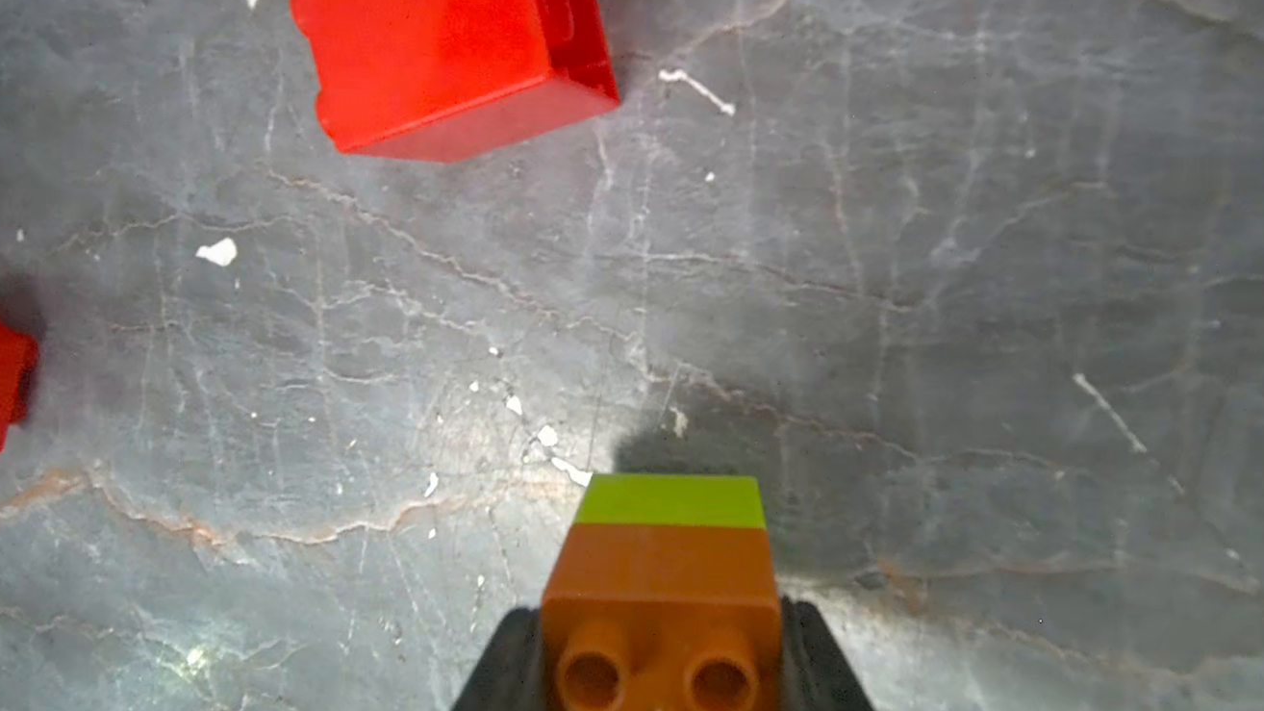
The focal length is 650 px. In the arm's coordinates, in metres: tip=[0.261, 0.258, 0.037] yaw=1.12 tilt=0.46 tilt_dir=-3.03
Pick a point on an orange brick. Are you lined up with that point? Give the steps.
Orange brick: at (663, 695)
Going straight down, the gripper lands at: (662, 639)
Gap right in the picture ~ 0.004 m
Gap up in the picture ~ 0.002 m
Picture right, in the arm's axes = (cos(yaw), sin(yaw)) = (cos(1.12), sin(1.12)) = (0.436, 0.900)
Picture up, in the arm's axes = (-sin(yaw), cos(yaw)) = (-0.900, 0.436)
Move = gap right * picture right + gap up * picture up = 0.004 * (0.436, 0.900) + 0.002 * (-0.900, 0.436) = (0.000, 0.004) m
Goal = tip + move = (0.261, 0.258) + (0.000, 0.004) = (0.261, 0.262) m
Distance to move = sqrt(0.000**2 + 0.004**2) = 0.004 m
Lined up (within 0.02 m)? 0.004 < 0.02, so yes
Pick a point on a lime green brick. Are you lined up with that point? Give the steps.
Lime green brick: at (672, 505)
Going straight down, the gripper lands at: (662, 639)
Gap right in the picture ~ -0.002 m
Gap up in the picture ~ 0.013 m
Picture right, in the arm's axes = (cos(yaw), sin(yaw)) = (cos(1.12), sin(1.12)) = (0.436, 0.900)
Picture up, in the arm's axes = (-sin(yaw), cos(yaw)) = (-0.900, 0.436)
Move = gap right * picture right + gap up * picture up = -0.002 * (0.436, 0.900) + 0.013 * (-0.900, 0.436) = (-0.013, 0.004) m
Goal = tip + move = (0.261, 0.258) + (-0.013, 0.004) = (0.248, 0.262) m
Distance to move = sqrt((-0.013)**2 + 0.004**2) = 0.014 m
Lined up (within 0.02 m)? 0.014 < 0.02, so yes
